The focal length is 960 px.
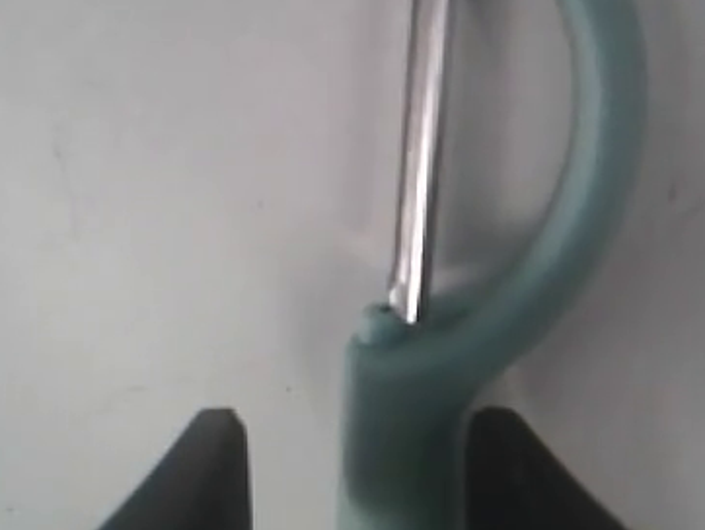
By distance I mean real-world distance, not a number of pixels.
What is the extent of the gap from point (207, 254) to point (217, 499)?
0.046 m

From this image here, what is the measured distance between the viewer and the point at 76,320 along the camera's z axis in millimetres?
141

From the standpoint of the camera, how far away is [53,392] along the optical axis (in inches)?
5.75

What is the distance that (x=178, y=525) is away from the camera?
0.295 feet

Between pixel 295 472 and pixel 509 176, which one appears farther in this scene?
pixel 295 472

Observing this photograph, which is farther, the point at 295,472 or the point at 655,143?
the point at 295,472

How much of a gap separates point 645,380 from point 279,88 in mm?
63

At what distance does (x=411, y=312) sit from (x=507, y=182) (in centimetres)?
2.1

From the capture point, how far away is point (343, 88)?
0.123 meters

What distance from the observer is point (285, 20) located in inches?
4.76

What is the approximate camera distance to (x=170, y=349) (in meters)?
0.141

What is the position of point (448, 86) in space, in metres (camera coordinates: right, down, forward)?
(0.012, -0.022, 0.120)

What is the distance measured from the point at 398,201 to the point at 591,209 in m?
0.025

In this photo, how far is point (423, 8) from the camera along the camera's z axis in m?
0.117

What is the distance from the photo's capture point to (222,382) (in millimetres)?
141

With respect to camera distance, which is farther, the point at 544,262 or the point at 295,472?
the point at 295,472

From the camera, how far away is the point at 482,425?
0.362ft

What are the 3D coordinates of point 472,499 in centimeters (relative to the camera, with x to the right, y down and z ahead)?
(1.4, 2.7, 11.3)

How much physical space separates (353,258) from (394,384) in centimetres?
1.8

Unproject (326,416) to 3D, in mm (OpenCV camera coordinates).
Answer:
(-4, 22, 141)

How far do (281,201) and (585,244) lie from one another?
4.0 cm
